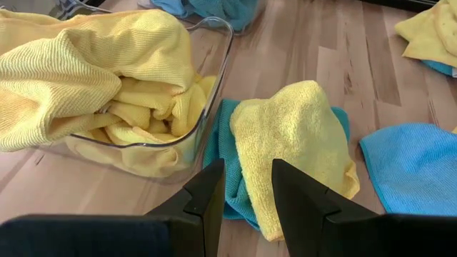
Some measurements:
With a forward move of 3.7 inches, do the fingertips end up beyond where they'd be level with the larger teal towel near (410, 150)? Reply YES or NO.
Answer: NO
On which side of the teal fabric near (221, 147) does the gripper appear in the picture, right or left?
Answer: right
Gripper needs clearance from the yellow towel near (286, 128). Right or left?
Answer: left
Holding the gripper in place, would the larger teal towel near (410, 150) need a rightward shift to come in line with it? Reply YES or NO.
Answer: NO
